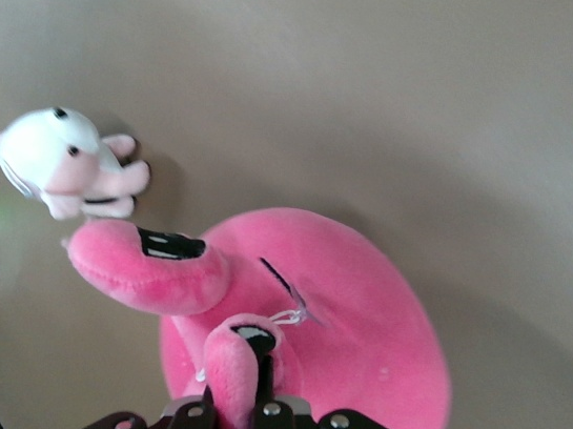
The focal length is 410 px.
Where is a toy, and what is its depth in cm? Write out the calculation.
Location: (54, 158)
Edges: (48, 206), (87, 119)
Size in pixels = √((87 − 48)² + (206 − 119)²) = 95 px
True size ≈ 11.0 cm
Depth = focal length × true size / size in pixels = 410 × 11.0 / 95 = 47.5 cm
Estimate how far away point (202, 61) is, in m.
0.502
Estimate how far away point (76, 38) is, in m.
0.622
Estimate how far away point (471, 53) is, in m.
0.351
